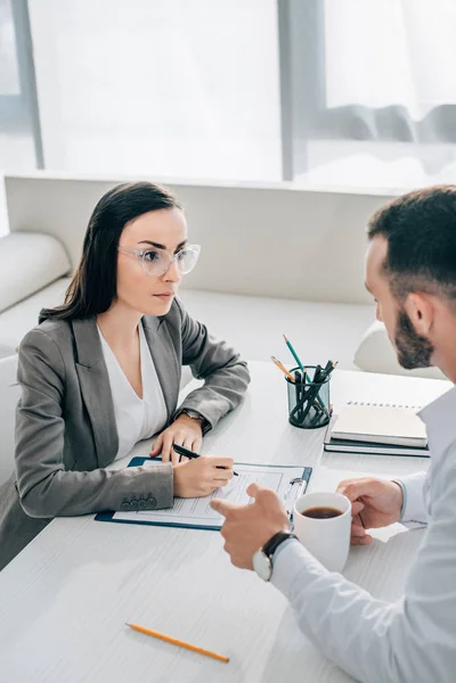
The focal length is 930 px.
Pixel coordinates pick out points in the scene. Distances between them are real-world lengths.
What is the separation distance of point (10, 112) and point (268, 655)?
13.0ft

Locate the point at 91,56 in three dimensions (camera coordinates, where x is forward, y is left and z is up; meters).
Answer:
(4.34, 0.63, 1.33)

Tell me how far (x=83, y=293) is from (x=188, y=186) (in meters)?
1.78

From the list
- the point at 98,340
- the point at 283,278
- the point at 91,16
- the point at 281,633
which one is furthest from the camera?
the point at 91,16

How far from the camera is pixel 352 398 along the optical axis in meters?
1.93

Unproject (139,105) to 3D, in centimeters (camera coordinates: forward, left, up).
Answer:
(430, 41, 109)

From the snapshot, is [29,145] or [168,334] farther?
[29,145]

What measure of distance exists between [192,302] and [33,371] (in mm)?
1812

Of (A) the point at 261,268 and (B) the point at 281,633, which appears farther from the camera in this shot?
(A) the point at 261,268

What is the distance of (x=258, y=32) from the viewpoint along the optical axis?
397 centimetres

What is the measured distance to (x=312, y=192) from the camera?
11.0ft

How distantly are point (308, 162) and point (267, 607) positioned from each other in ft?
10.1

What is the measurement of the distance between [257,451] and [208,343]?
1.48 ft

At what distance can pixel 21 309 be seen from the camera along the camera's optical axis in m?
3.45

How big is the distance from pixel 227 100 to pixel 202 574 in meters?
3.11

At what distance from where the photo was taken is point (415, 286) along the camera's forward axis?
1.18 meters

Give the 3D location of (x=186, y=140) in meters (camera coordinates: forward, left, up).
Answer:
(4.27, 0.19, 0.92)

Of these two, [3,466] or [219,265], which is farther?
[219,265]

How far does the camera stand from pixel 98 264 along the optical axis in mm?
1812

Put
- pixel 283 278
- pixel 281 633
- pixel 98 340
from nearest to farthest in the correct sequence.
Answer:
pixel 281 633
pixel 98 340
pixel 283 278

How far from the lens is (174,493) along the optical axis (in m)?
1.57

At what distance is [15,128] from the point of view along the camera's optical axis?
4645 millimetres

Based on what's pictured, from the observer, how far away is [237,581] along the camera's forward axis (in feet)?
4.35
